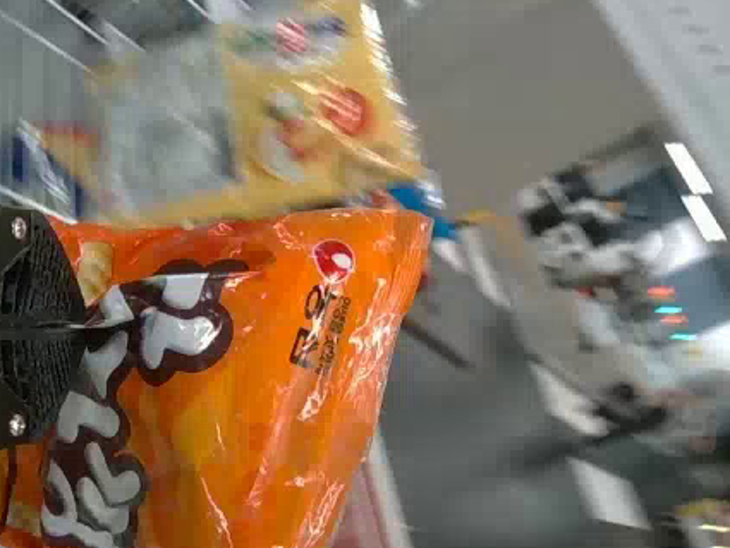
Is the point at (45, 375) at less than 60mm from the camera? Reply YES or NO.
NO
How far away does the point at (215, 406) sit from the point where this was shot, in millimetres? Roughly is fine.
approx. 161mm
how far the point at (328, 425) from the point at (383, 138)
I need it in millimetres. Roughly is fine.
approx. 317mm
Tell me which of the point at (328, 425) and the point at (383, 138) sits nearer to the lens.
the point at (328, 425)
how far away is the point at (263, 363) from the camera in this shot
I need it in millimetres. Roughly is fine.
approx. 168mm
